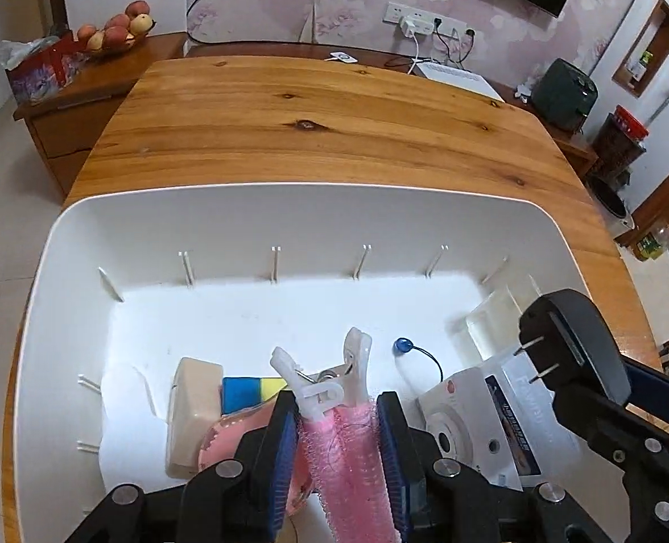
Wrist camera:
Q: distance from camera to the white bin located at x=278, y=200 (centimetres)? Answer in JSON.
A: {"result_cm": 18.5}
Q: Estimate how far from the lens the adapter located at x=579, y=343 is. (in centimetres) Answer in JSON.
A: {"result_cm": 10.5}
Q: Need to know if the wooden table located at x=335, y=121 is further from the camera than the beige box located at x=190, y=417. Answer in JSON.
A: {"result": true}
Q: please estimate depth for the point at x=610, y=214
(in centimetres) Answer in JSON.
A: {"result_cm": 115.2}
